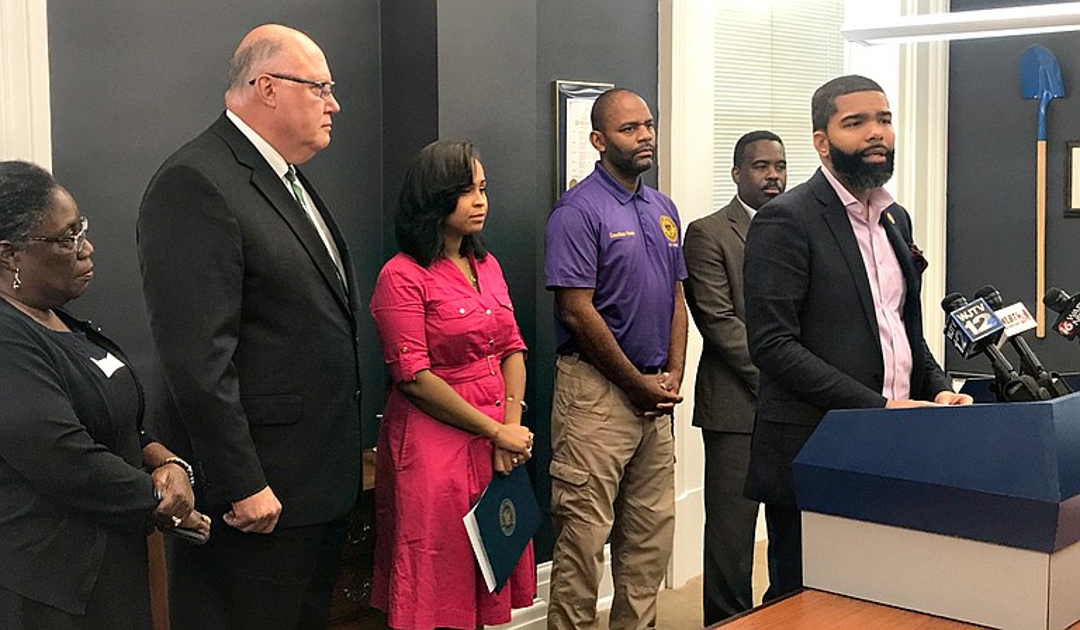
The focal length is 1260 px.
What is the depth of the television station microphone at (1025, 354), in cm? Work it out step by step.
Edge pixels: (981, 288), (1044, 399)
True span across the view ~ 22.4 cm
Apparent span = sqrt((1044 - 981)**2 + (399 - 288)**2) = 128 px
Distance = focal length * true span / apparent span = 1260 * 22.4 / 128 = 220.5 cm
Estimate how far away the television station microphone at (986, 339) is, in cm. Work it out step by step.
Edge pixels: (954, 293), (1023, 402)
True span across the view ~ 22.4 cm
Apparent span = sqrt((1023 - 954)**2 + (402 - 293)**2) = 129 px
Distance = focal length * true span / apparent span = 1260 * 22.4 / 129 = 218.8 cm
